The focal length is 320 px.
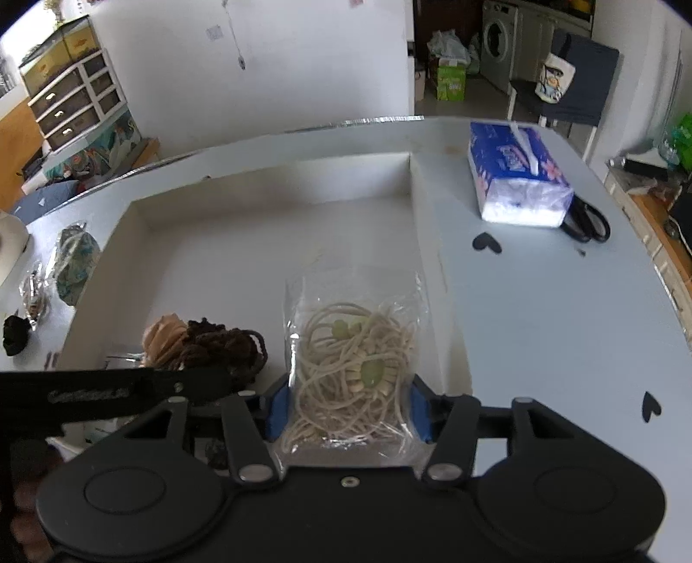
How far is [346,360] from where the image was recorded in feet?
0.465

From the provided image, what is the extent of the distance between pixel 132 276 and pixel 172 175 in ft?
0.666

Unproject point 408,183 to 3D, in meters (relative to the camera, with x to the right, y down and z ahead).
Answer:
(0.054, -0.116, 0.301)

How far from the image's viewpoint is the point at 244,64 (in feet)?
2.993

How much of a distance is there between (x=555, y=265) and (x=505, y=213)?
6.9cm

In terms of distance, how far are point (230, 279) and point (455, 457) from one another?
262 mm

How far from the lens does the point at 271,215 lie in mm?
318

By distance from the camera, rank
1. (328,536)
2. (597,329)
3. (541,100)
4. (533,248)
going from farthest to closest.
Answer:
(541,100) > (533,248) > (597,329) > (328,536)

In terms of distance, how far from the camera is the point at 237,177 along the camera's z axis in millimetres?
295

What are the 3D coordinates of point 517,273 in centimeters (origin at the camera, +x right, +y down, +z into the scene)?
(14.1, -2.3, 25.2)

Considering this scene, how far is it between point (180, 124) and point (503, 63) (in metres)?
2.452

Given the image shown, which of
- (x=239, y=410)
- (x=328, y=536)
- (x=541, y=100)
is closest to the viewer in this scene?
(x=328, y=536)

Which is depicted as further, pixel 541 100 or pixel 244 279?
pixel 541 100

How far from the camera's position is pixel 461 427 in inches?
2.97

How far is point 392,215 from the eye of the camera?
300 mm

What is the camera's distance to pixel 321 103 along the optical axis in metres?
1.093

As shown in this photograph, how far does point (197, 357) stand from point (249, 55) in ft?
3.961

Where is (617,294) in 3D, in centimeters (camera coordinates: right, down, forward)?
(24.8, -0.6, 22.7)

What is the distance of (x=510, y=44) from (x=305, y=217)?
2.663 m

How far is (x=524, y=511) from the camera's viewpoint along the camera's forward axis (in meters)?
0.042

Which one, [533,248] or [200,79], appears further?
[200,79]

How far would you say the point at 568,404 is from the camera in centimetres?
18.7

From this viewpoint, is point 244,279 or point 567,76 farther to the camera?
point 567,76
